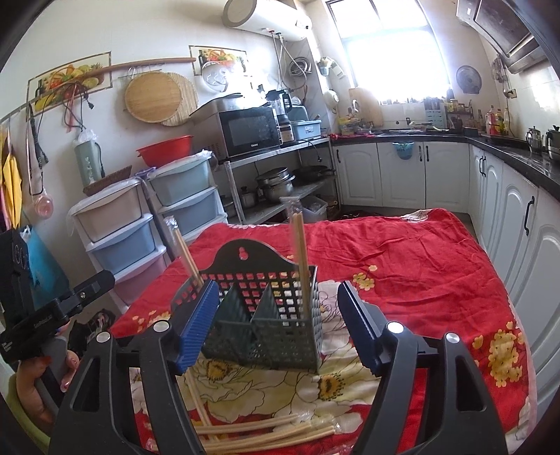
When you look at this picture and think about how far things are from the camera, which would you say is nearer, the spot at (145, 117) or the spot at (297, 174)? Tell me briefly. The nearer one is the spot at (145, 117).
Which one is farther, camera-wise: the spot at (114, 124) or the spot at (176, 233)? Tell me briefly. I'd go with the spot at (114, 124).
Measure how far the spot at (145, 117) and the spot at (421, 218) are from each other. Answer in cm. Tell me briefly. My estimate is 136.3 centimetres.
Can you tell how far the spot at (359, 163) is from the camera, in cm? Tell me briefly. Around 174.1 centimetres.
